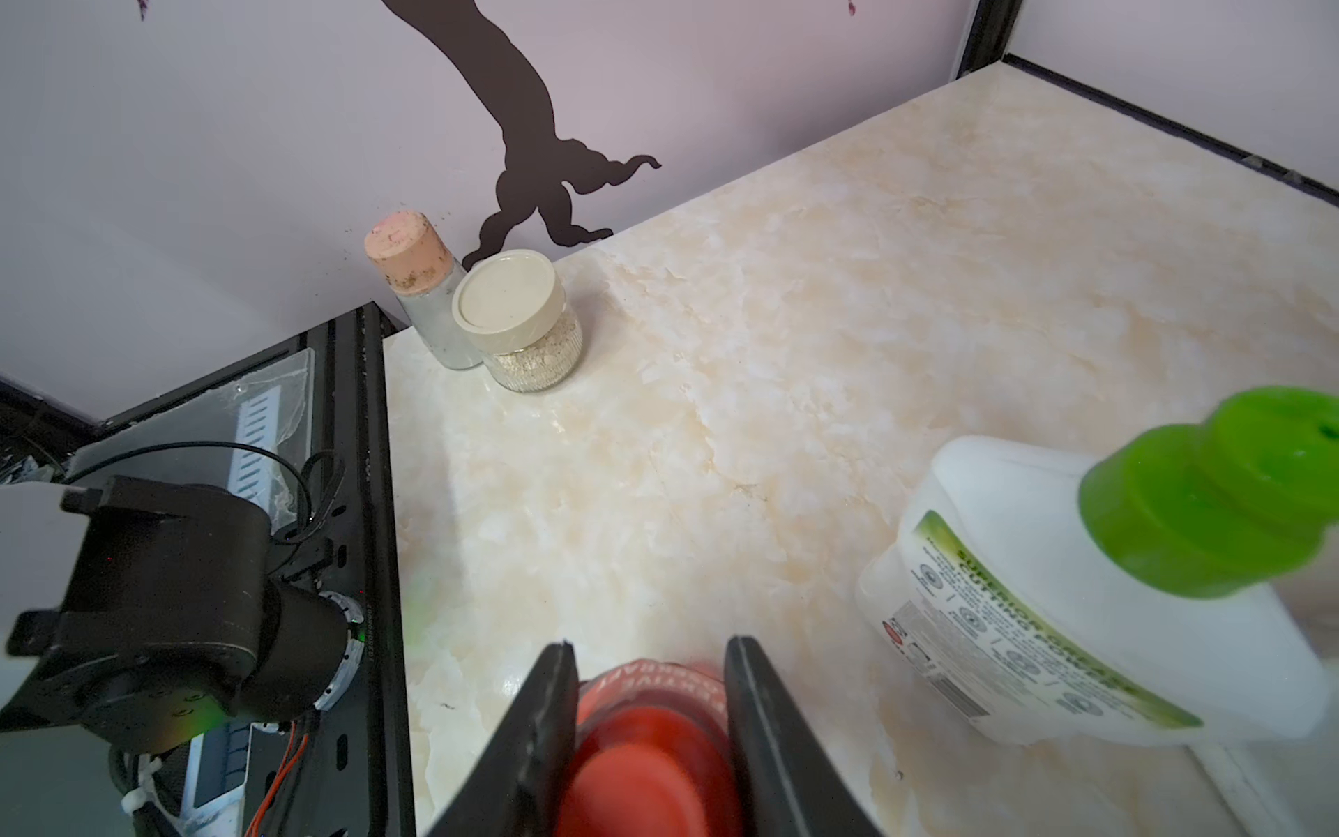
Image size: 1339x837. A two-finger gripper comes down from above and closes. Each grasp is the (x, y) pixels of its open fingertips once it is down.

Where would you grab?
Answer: [[467, 351], [572, 291]]

